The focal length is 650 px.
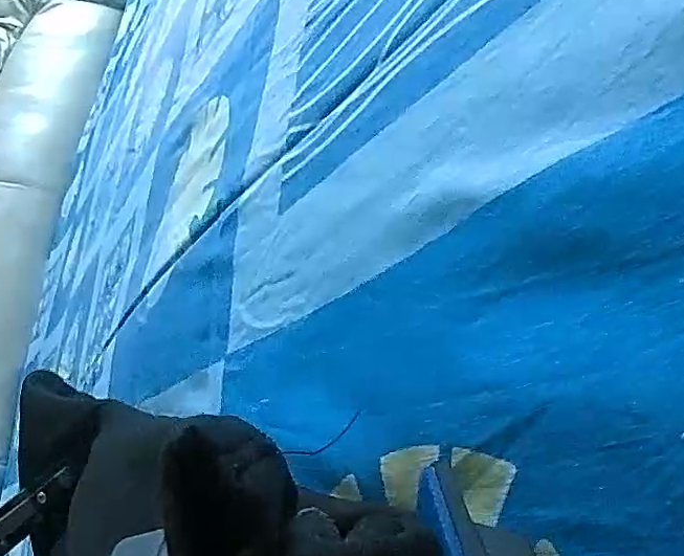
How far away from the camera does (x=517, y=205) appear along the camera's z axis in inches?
4.76

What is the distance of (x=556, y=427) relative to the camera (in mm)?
99

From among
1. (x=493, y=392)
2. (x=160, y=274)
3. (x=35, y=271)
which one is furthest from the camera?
(x=35, y=271)

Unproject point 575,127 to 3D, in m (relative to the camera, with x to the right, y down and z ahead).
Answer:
(0.043, -0.028, 0.112)

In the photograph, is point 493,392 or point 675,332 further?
point 493,392

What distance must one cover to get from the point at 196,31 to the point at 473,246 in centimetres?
49.7

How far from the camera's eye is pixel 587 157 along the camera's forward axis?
0.11 metres

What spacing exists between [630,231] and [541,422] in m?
0.04

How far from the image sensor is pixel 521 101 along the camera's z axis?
0.13 metres

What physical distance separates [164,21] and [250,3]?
0.49 metres

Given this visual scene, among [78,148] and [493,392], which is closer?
[493,392]

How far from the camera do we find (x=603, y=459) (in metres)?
0.09

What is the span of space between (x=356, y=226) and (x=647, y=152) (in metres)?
0.10

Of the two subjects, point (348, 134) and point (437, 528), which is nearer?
point (437, 528)

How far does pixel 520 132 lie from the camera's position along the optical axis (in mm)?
126

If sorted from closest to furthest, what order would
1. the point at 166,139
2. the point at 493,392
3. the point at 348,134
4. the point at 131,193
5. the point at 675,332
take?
the point at 675,332 < the point at 493,392 < the point at 348,134 < the point at 166,139 < the point at 131,193

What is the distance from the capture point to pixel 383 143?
176 millimetres

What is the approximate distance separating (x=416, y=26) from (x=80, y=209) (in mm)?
994

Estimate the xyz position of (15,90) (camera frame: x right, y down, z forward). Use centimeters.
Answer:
(-81.2, -48.1, 142.0)

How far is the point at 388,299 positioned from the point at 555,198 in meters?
0.05

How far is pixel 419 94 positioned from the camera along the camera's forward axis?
0.17 m

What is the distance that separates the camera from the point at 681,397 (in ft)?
0.26

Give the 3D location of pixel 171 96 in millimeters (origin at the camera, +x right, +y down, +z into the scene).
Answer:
(-152, -164, 550)
